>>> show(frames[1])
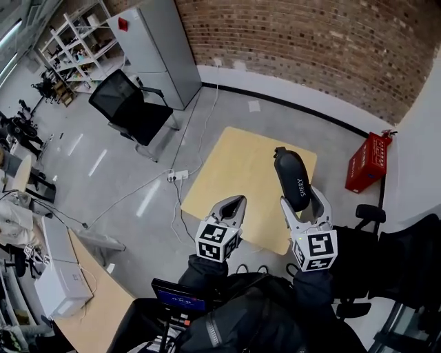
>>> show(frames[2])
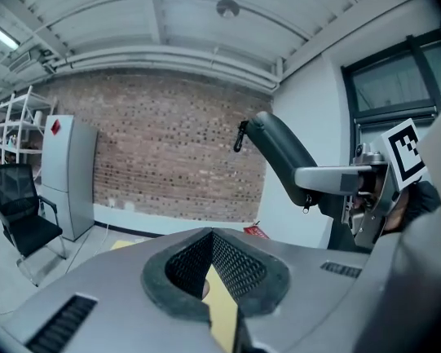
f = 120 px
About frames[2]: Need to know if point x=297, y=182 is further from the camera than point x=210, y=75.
No.

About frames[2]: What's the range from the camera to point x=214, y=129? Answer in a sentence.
The depth at point x=214, y=129 is 5.4 feet.

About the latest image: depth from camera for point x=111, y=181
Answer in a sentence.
Judging by eye, point x=111, y=181 is 4.5 feet from the camera.

